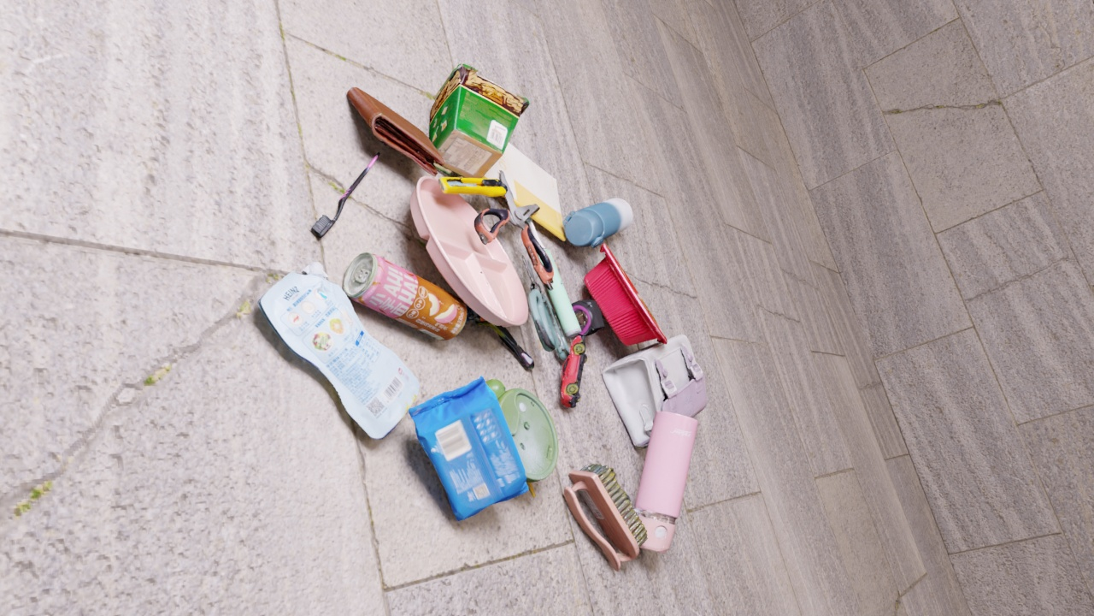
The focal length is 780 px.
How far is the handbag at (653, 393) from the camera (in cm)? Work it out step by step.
Edge pixels: (616, 411), (703, 371)
Real span parallel to the image plane ≈ 15.8 cm
Span in pixels = √((703 - 616)² + (411 - 371)²) = 96 px
Distance from the camera = focal length · real span / span in pixels = 780 · 15.8 / 96 = 128.4 cm
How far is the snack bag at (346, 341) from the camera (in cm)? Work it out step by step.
Edge pixels: (280, 279), (400, 420)
Real span parallel to the image plane ≈ 19.5 cm
Span in pixels = √((400 - 280)² + (420 - 279)²) = 185 px
Distance from the camera = focal length · real span / span in pixels = 780 · 19.5 / 185 = 82.2 cm
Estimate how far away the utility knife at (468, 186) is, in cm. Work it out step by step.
Edge pixels: (439, 183), (506, 188)
Real span parallel to the image plane ≈ 9.2 cm
Span in pixels = √((506 - 439)² + (188 - 183)²) = 67 px
Distance from the camera = focal length · real span / span in pixels = 780 · 9.2 / 67 = 107.1 cm
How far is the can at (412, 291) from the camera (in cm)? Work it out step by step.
Edge pixels: (347, 268), (464, 327)
Real span parallel to the image plane ≈ 15.3 cm
Span in pixels = √((464 - 347)² + (327 - 268)²) = 131 px
Distance from the camera = focal length · real span / span in pixels = 780 · 15.3 / 131 = 91.1 cm
